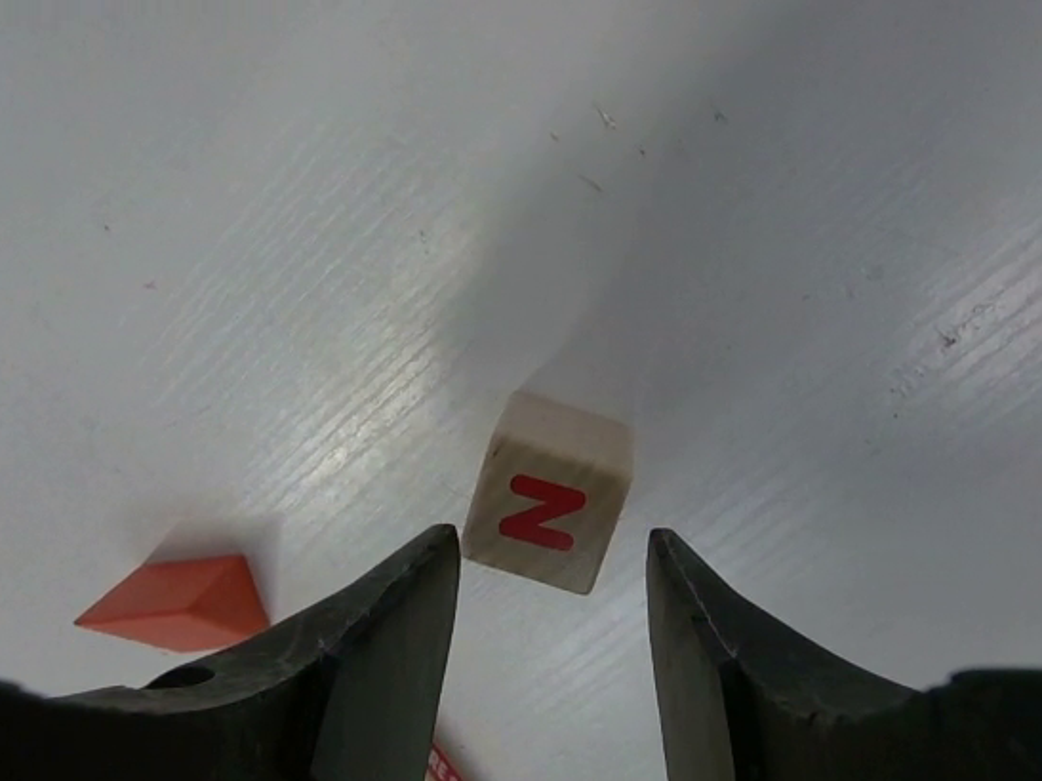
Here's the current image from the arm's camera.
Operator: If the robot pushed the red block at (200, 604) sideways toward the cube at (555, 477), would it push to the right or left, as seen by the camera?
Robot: right
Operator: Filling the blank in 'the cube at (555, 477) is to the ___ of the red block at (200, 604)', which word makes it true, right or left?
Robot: right
